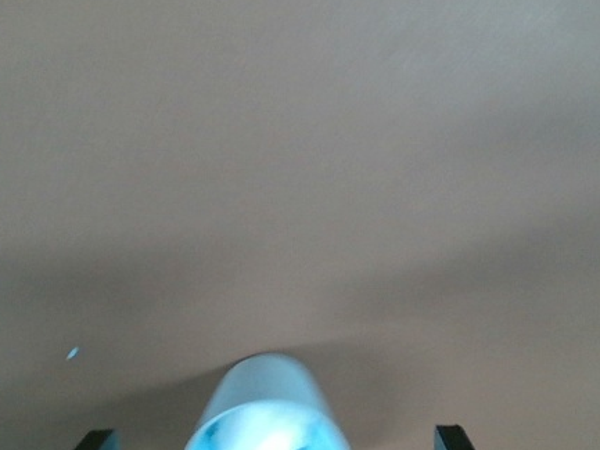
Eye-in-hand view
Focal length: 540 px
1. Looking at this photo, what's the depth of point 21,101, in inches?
Maybe 11.4 inches.
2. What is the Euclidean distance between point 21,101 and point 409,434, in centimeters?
It comes to 29.8 centimeters.
